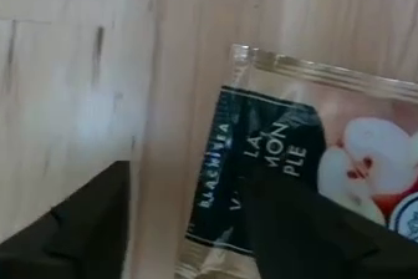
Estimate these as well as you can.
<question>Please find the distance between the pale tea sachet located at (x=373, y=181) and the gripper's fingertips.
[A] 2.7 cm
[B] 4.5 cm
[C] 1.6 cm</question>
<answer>[B]</answer>
